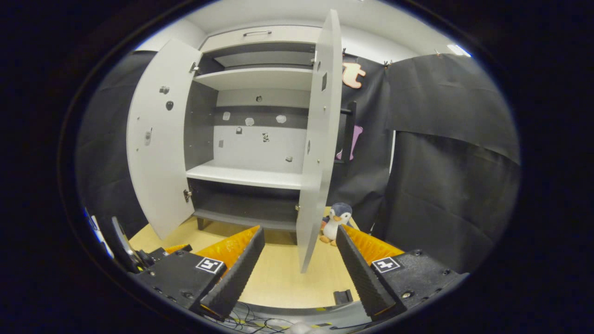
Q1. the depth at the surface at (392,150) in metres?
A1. 0.993 meters.

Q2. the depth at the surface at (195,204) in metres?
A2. 0.556 meters.

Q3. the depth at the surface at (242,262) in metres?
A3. 0.079 meters.

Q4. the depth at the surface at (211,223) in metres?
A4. 0.687 meters.

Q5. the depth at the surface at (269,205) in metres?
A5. 0.761 meters.

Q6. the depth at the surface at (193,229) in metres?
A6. 0.595 meters.

